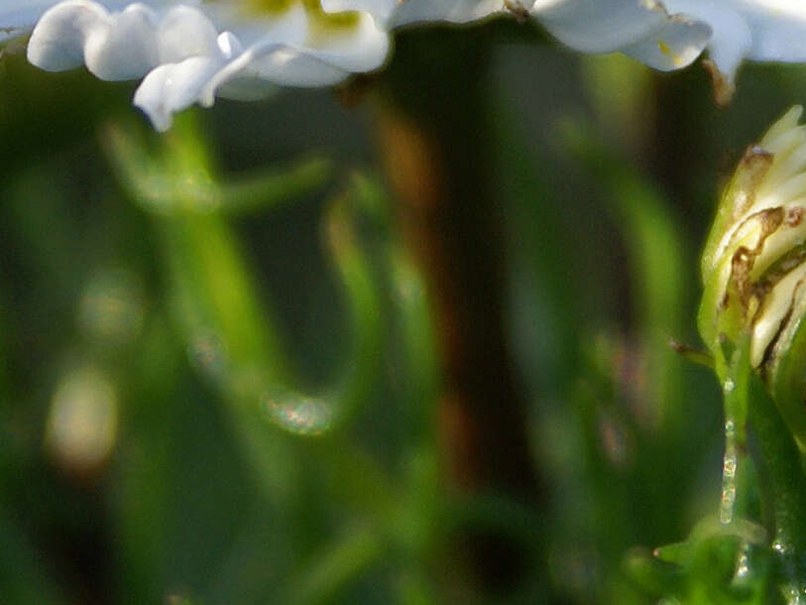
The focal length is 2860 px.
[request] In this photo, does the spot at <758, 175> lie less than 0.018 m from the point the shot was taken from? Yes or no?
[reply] no
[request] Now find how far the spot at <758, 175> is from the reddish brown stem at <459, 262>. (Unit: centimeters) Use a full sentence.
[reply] Taking depth into account, the reddish brown stem at <459, 262> and the spot at <758, 175> are 1.2 cm apart.
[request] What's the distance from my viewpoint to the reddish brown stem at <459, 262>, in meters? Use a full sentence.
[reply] Measured from the camera, the reddish brown stem at <459, 262> is 0.056 m away.
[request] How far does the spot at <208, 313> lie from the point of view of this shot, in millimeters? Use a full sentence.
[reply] From the viewpoint of this photo, the spot at <208, 313> is 60 mm away.
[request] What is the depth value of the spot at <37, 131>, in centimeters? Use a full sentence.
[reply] The spot at <37, 131> has a depth from the camera of 5.1 cm.
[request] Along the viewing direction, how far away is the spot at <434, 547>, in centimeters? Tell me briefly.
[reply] The spot at <434, 547> is at a depth of 5.8 cm.
